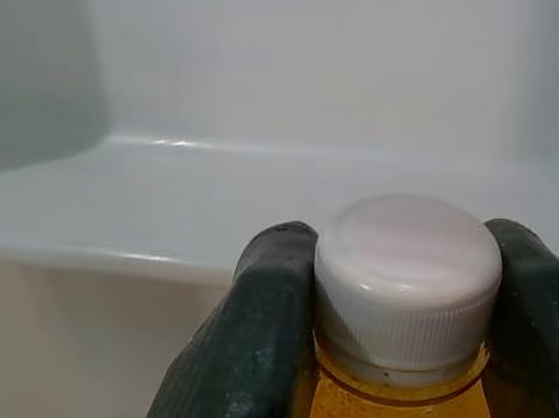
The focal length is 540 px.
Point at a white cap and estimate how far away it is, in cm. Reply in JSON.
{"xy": [408, 266], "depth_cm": 7.4}
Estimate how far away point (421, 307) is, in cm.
7.0
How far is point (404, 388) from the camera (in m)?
0.078
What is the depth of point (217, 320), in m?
0.066
